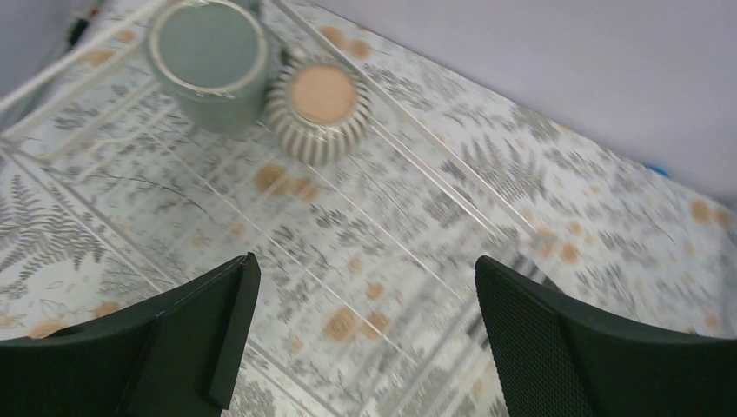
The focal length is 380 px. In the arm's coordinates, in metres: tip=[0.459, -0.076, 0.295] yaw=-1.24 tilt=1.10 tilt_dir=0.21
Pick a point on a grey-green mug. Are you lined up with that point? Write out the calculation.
Grey-green mug: pixel (208, 45)
Where the gripper would land if it went straight down: (305, 281)
Gap right in the image ≈ -0.101 m
Gap up in the image ≈ 0.190 m
Image right, in the arm's axes = (cos(yaw), sin(yaw)) = (cos(-1.24), sin(-1.24)) = (0.325, -0.946)
Image up, in the arm's axes = (-sin(yaw), cos(yaw)) = (0.946, 0.325)
Move = gap right · image right + gap up · image up = -0.101 · (0.325, -0.946) + 0.190 · (0.946, 0.325) = (0.147, 0.157) m
Goal = tip + move = (0.459, -0.076) + (0.147, 0.157) = (0.606, 0.081) m
Distance to move = √(0.147² + 0.157²) = 0.215 m
Lined up (within 0.02 m)? 0.215 ≥ 0.02, so no
